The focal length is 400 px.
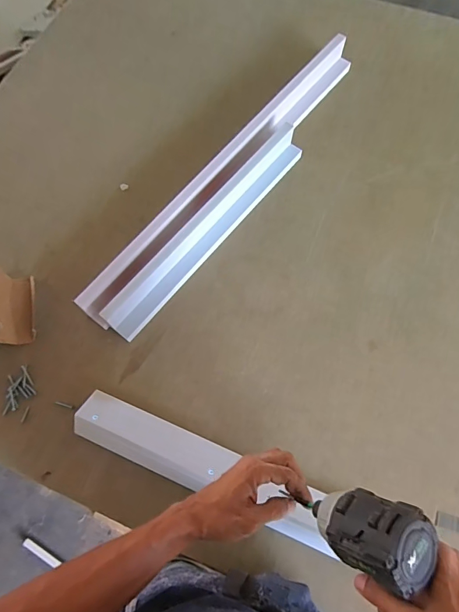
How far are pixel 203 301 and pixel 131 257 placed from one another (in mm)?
140

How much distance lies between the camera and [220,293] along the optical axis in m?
0.697

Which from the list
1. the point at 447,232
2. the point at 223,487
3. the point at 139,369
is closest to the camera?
the point at 223,487

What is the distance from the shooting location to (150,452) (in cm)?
58.2

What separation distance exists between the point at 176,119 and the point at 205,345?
0.467 metres

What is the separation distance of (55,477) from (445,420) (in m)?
0.601

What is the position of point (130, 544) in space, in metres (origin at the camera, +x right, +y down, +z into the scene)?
(-0.098, 0.236, 0.398)

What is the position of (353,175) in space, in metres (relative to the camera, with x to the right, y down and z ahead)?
(0.239, -0.251, 0.775)

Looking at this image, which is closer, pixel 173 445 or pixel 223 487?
pixel 223 487

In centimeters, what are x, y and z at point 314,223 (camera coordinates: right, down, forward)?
(15.7, -15.2, 74.1)

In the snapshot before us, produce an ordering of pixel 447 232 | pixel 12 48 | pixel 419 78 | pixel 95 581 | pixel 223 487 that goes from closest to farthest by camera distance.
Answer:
pixel 95 581
pixel 223 487
pixel 447 232
pixel 419 78
pixel 12 48

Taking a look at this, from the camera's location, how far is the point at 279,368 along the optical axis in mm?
650

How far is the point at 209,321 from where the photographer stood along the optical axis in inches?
26.76

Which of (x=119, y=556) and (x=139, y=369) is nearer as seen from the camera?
(x=119, y=556)

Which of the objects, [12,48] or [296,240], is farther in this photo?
[12,48]

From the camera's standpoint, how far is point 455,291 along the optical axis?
0.691 metres

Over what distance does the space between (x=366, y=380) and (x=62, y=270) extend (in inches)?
21.62

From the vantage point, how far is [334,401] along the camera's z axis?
631 mm

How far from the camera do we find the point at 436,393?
63.3cm

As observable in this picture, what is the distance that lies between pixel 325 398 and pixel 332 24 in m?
0.803

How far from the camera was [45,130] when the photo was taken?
0.776 m

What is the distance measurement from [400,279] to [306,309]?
0.578 ft

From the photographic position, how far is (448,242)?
72.2 centimetres
